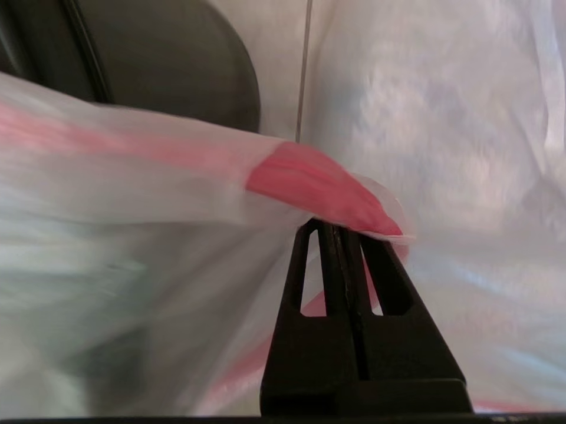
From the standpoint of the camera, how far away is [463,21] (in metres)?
0.20

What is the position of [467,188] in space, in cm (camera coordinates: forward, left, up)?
(21.4, -10.8, 1.4)

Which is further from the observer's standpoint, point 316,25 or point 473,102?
point 316,25

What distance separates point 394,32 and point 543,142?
10.2 cm

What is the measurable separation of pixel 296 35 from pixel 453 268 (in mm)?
196

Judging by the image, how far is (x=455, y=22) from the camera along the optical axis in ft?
0.66

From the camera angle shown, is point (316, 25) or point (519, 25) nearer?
point (519, 25)

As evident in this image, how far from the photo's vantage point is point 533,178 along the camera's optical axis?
0.20 meters

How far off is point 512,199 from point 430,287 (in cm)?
6.8

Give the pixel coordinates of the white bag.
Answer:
[102, 176]

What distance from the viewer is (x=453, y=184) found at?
0.713 ft

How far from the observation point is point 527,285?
0.20m

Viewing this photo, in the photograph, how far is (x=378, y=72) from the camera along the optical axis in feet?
0.72

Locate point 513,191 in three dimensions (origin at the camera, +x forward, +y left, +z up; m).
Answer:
(0.205, -0.129, 0.011)

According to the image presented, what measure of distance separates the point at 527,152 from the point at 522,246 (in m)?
0.05

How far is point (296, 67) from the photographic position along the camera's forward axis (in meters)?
0.28

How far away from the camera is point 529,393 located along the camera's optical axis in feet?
0.62
